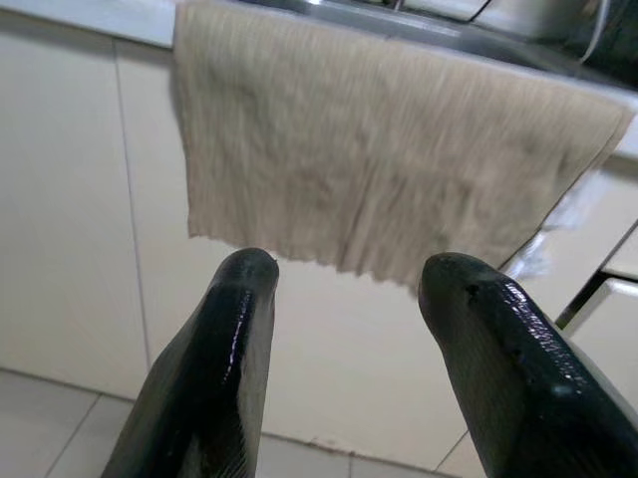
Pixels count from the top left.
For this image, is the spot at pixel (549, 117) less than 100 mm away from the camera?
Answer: No
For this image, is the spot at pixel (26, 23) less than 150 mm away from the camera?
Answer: No
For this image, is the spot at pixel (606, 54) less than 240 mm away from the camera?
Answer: No
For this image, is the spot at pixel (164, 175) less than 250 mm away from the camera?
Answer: No
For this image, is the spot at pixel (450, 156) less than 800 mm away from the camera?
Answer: Yes
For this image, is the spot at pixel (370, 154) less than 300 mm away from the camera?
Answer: No
